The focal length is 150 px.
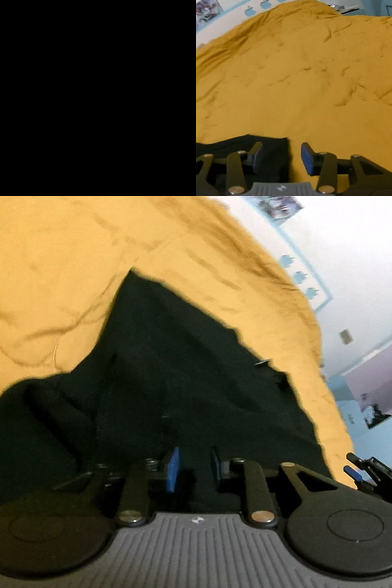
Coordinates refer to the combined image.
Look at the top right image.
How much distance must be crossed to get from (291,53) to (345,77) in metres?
0.286

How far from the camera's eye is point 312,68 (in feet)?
1.153

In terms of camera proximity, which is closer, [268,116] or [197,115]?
[268,116]

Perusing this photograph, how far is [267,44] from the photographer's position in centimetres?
85.5

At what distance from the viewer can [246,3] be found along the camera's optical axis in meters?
1.291

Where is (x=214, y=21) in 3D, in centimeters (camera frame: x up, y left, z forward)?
(81.0, 80.1, 129.2)

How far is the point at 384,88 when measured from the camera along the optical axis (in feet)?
0.680

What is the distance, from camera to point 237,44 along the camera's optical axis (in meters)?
1.112

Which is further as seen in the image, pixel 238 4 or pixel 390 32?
pixel 238 4

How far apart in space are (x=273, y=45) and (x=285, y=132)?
0.627 metres

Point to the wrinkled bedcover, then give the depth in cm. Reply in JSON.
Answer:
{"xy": [304, 74], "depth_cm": 34.7}

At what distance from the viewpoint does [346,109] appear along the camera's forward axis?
20.7 cm

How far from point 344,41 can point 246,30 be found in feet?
3.198

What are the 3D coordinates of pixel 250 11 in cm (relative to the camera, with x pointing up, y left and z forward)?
(88.3, 41.8, 133.9)

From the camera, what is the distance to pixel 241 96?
0.409 m

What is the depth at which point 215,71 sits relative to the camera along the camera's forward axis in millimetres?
912

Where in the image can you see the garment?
(271, 152)

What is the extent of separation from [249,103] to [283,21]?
0.951 meters

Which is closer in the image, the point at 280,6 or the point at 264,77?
the point at 264,77
